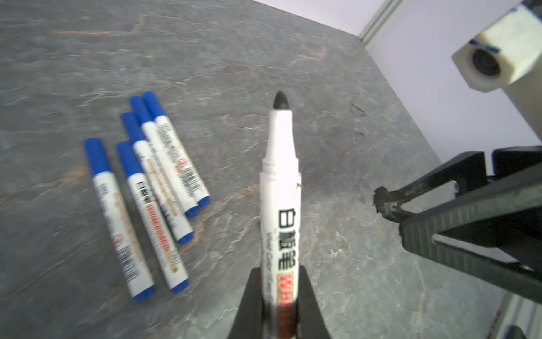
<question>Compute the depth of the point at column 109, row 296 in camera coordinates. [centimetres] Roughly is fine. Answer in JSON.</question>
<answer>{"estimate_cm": 15}</answer>
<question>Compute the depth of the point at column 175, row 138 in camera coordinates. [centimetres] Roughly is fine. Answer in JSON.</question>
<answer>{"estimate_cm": 21}</answer>
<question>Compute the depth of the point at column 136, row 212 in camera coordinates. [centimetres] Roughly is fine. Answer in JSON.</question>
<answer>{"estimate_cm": 18}</answer>
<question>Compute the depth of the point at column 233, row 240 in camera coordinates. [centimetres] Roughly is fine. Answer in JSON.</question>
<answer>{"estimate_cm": 20}</answer>
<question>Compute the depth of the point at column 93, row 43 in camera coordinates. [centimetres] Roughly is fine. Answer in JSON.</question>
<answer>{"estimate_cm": 23}</answer>
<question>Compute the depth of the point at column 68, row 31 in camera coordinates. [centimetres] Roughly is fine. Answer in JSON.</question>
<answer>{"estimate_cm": 23}</answer>
